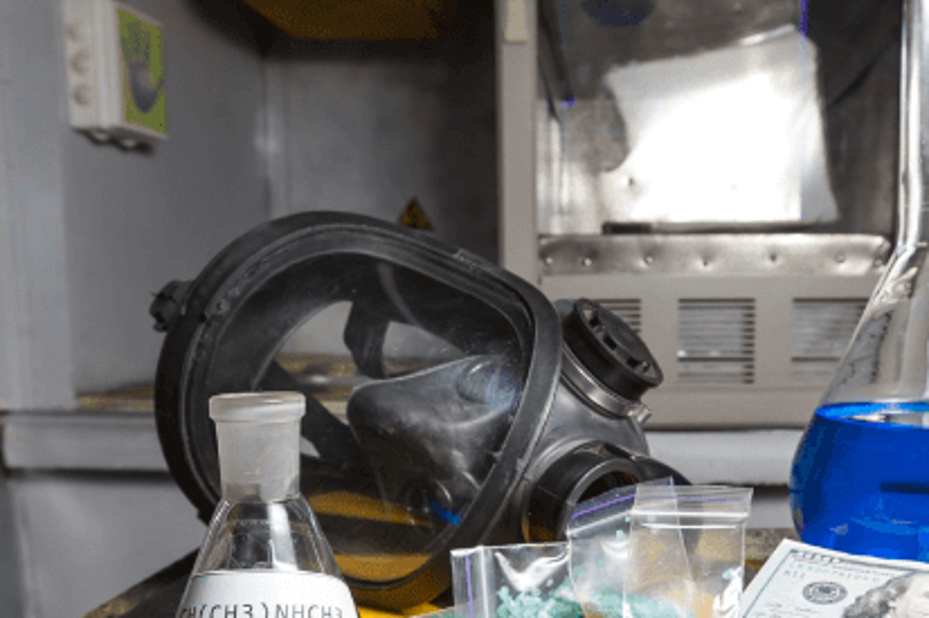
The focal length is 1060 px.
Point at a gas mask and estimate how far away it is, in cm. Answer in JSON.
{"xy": [403, 394], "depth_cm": 39.1}
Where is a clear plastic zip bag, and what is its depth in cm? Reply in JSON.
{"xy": [664, 578], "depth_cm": 32.1}
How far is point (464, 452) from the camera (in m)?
0.373
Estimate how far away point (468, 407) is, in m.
0.378
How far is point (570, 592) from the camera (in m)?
0.339
